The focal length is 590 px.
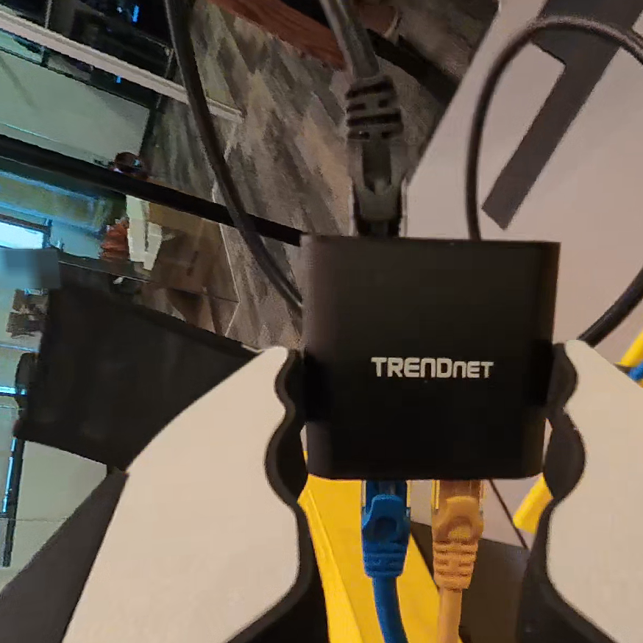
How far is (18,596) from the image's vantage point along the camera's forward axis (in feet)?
0.246

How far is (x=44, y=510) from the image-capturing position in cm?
527.2

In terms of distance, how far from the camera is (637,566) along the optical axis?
65 mm

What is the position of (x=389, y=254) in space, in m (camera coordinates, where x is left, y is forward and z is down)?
(-0.015, 0.123, -0.012)

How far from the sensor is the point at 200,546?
0.078 metres

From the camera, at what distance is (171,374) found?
1.104 metres

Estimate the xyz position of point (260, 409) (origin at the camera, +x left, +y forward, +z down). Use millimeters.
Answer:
(9, 106, 16)

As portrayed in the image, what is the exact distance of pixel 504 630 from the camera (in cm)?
41.4

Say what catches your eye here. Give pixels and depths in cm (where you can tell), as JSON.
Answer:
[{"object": "black switch", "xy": [429, 356], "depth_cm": 12.1}, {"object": "orange cord", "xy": [454, 547]}]

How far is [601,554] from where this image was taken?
0.067 meters

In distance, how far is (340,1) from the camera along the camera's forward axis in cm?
12.1
